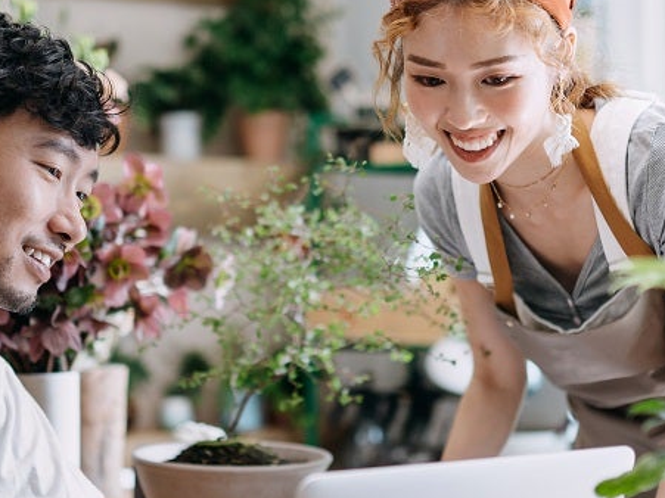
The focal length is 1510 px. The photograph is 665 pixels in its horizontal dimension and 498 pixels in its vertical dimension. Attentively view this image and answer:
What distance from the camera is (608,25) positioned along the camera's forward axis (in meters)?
4.22

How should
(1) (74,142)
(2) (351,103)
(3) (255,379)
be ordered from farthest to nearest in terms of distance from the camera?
(2) (351,103) > (3) (255,379) > (1) (74,142)

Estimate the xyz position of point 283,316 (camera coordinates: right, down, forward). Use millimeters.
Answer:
(-63, 87, 1957)

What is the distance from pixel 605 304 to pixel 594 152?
20cm

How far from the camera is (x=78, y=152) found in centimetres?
162

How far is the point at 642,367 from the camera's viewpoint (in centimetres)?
199

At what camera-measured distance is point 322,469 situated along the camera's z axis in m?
1.92

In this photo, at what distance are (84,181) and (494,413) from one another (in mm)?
707

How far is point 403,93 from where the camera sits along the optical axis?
197cm

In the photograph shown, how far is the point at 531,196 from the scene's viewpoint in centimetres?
196

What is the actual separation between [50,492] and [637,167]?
2.63 ft

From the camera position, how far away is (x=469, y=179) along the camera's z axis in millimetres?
1865

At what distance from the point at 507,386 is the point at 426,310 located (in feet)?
5.92

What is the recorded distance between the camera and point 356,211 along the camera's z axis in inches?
77.1

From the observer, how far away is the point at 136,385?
4827 mm

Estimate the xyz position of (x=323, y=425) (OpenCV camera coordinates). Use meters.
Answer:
(-0.03, 0.56, 4.82)

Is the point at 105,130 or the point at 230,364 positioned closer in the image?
the point at 105,130

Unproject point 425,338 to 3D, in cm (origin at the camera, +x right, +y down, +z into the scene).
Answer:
(24, 23, 396)

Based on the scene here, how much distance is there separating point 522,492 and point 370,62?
4.02 metres

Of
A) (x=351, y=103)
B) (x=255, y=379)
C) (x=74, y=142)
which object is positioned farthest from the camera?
(x=351, y=103)

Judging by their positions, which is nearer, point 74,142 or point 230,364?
point 74,142

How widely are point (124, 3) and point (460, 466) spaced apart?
406 cm
